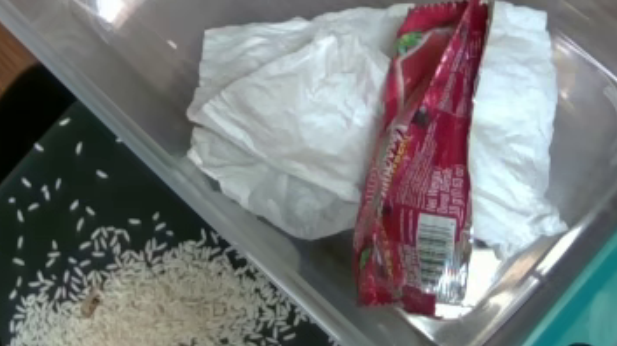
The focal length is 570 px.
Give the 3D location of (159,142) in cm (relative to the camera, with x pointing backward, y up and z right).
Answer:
(-21.2, 1.2, -5.6)

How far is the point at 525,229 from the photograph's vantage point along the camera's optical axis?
0.831 feet

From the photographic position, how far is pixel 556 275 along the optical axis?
0.915 feet

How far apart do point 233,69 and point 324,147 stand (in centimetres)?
6.1

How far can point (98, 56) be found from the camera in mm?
293

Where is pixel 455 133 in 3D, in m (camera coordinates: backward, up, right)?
(-0.241, 0.017, 0.061)

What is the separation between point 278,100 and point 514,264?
0.142 metres

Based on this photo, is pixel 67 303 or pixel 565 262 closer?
pixel 565 262

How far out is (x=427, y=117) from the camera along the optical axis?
0.760 ft

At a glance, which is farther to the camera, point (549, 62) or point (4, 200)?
point (4, 200)

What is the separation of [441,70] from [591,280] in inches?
5.11

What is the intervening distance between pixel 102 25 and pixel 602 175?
26.9 centimetres

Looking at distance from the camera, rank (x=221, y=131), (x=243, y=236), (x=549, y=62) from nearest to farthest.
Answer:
(x=243, y=236) → (x=221, y=131) → (x=549, y=62)

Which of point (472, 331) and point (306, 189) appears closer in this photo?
point (306, 189)

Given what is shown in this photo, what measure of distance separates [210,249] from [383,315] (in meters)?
0.097

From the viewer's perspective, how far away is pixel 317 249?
26.4 cm

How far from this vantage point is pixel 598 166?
283mm

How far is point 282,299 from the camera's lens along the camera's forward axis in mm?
293

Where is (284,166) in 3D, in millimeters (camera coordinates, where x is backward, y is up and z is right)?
(-233, 3, -10)

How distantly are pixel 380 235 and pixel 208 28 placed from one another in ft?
0.518

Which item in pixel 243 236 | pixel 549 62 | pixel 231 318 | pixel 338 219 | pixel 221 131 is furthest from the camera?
pixel 231 318

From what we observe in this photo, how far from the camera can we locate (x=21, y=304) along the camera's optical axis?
0.303 meters

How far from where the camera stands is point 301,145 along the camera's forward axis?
0.778 feet
